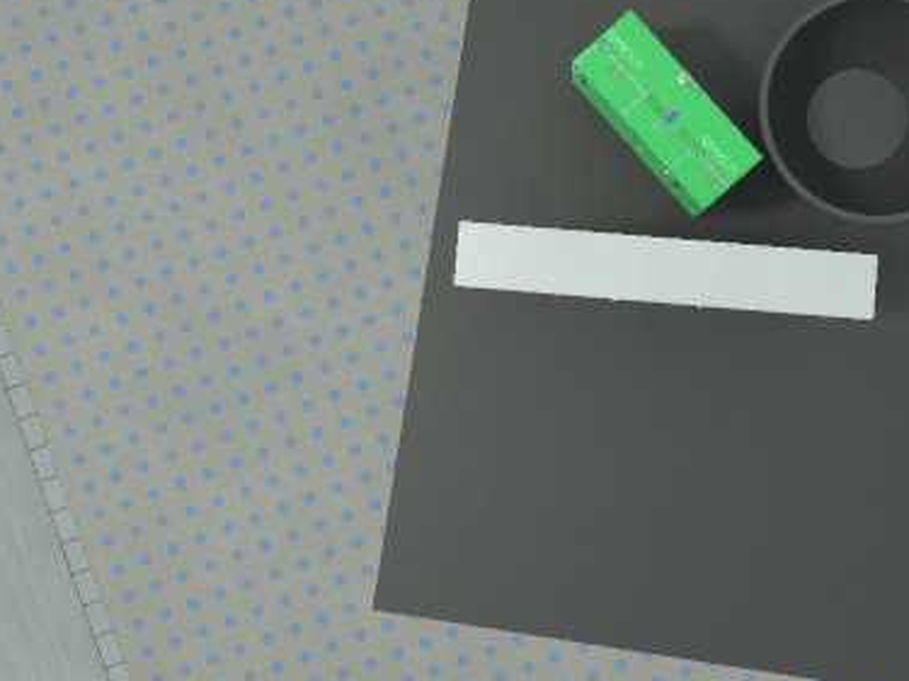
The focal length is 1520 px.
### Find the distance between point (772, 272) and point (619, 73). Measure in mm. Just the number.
119

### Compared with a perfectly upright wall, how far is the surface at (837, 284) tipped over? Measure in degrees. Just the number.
90

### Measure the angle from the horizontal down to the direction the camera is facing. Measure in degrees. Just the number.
85

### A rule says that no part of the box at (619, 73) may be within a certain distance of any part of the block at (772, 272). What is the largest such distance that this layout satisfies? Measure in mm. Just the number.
16

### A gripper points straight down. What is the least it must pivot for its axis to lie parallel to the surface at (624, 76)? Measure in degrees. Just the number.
90

